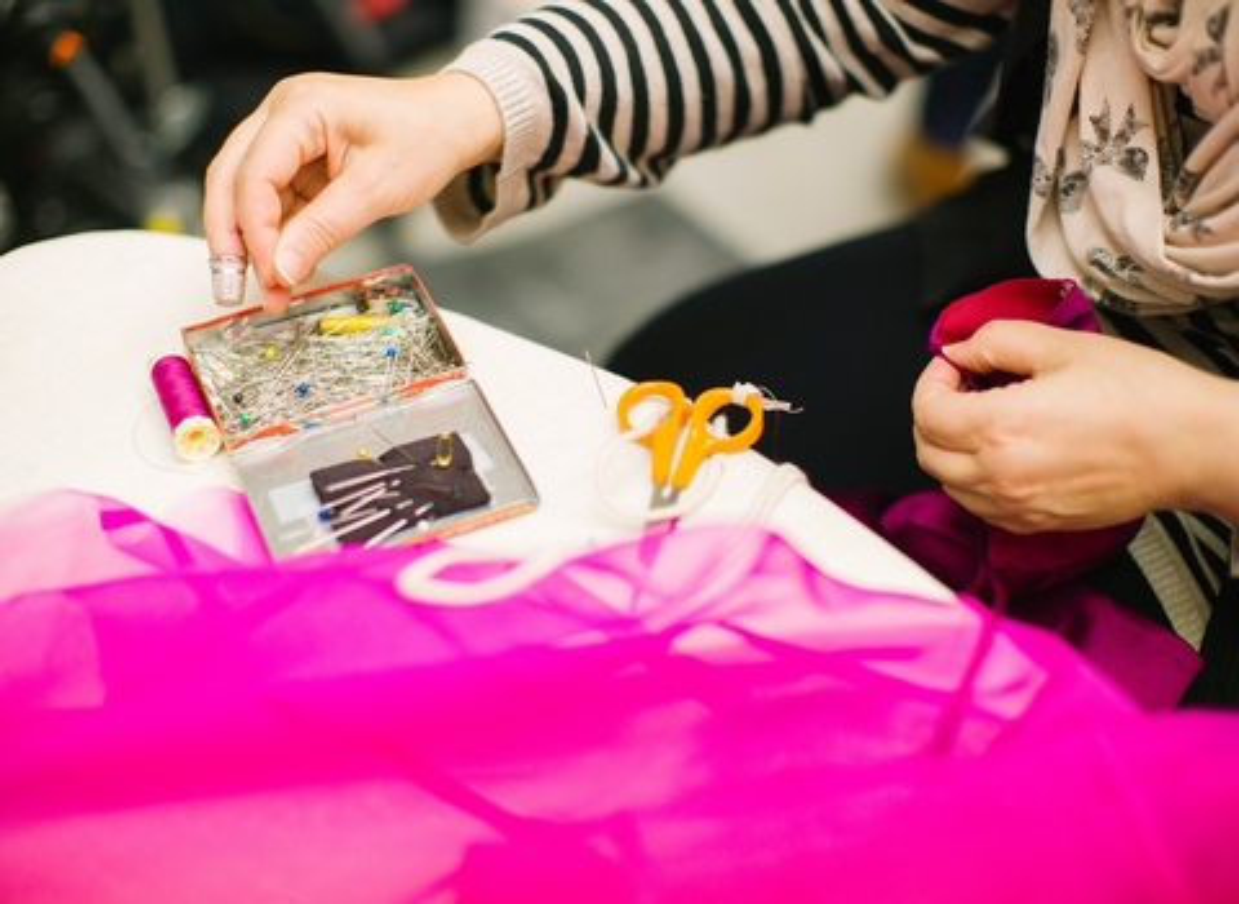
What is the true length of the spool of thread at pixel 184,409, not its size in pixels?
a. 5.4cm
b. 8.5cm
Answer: a
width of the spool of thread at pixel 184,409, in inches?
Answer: 0.8in
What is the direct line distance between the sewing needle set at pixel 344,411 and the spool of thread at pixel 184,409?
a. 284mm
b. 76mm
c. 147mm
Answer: b
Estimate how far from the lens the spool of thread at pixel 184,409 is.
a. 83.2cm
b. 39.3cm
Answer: a
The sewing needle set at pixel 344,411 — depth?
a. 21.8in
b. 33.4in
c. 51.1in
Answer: b
